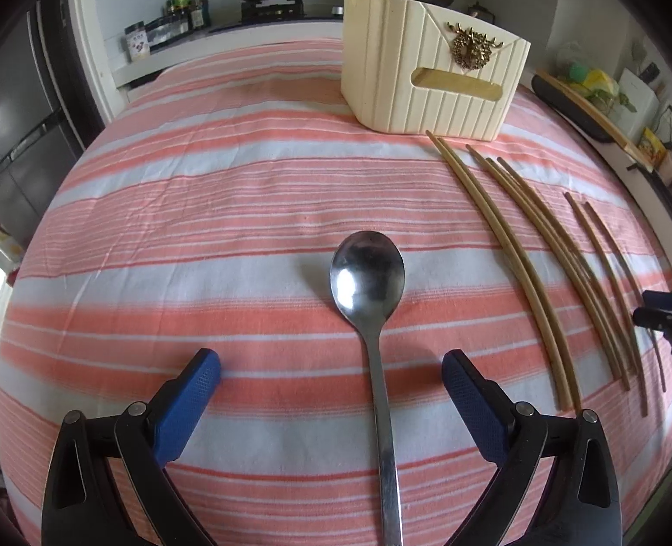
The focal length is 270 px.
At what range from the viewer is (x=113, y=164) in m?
0.188

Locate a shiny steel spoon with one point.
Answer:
(368,275)

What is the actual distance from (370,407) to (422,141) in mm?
211

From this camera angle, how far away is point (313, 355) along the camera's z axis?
0.114 meters

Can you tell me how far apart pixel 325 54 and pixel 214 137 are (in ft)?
1.086

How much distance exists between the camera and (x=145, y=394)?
0.316 feet

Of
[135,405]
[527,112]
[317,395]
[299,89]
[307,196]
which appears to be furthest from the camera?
[527,112]

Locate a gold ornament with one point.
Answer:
[471, 48]

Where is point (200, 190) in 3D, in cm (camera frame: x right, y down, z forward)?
(-9.4, -5.8, 16.5)

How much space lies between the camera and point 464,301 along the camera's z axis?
130 millimetres

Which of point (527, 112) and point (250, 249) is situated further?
point (527, 112)

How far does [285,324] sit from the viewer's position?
0.397 feet

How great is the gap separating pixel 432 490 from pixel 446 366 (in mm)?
59

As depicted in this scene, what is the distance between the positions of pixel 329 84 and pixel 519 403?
34.6 cm

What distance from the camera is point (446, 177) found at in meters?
0.181

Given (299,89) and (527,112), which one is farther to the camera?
(527,112)

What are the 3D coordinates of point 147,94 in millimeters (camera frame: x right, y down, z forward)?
(-325, -313, 302)

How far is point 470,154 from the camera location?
0.204 meters

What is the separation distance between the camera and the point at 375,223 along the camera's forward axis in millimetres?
154
